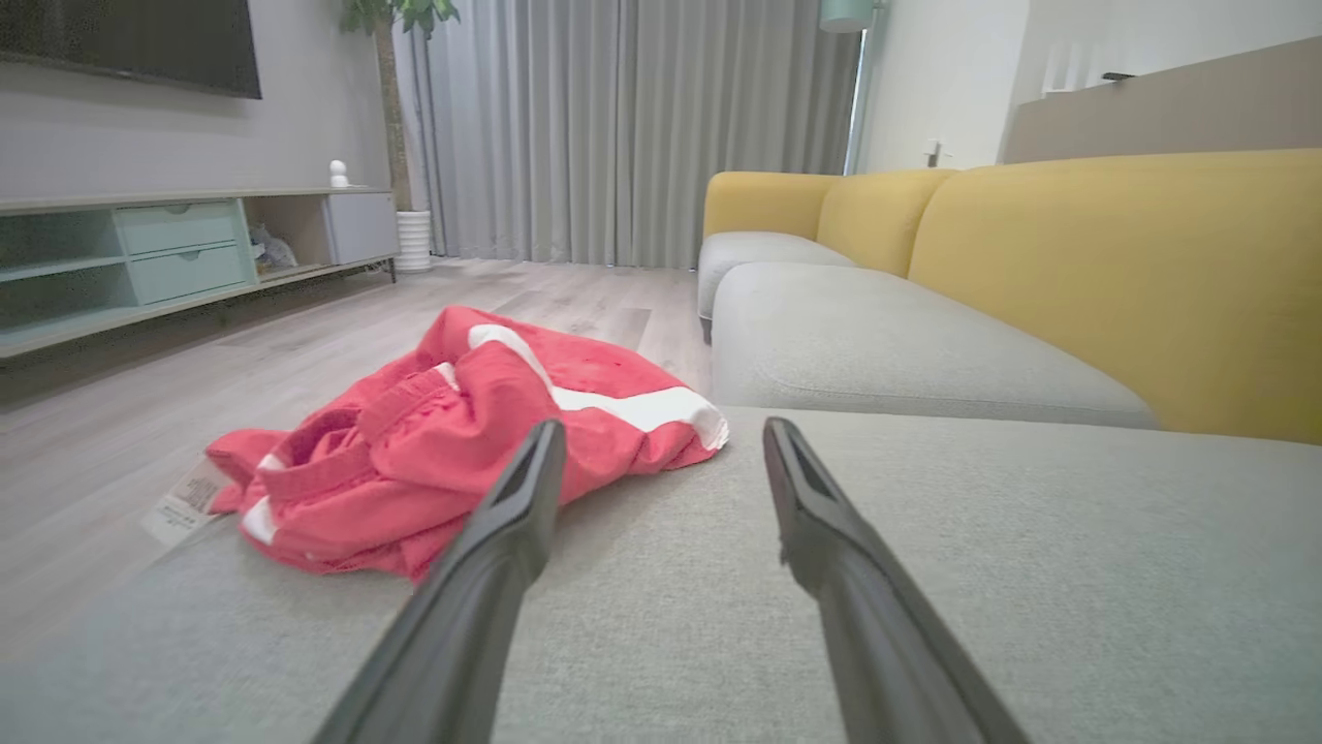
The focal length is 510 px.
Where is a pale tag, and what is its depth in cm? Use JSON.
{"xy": [185, 501], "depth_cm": 30.2}
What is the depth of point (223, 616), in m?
0.237
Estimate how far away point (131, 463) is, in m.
1.012
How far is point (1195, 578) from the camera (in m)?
0.265
